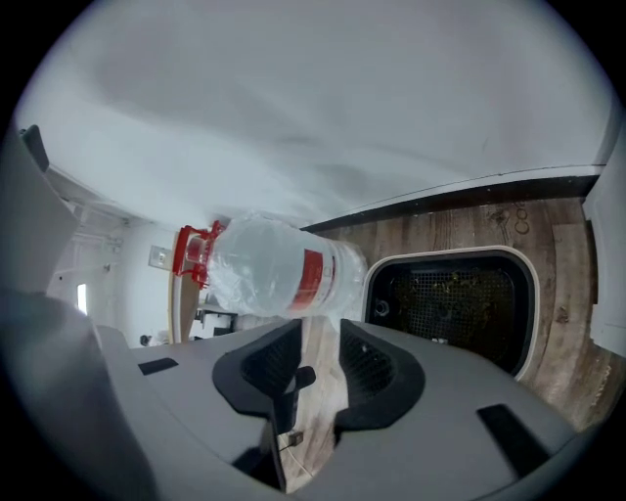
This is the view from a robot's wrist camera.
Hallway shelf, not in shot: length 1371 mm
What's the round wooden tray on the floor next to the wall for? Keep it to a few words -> The tray's black and rectangular, not round wood.
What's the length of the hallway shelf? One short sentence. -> The hallway shelf is 1371 mm long.
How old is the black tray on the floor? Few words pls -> Can't tell from the photo.
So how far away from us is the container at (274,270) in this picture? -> 31.8 cm
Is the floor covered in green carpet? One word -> No
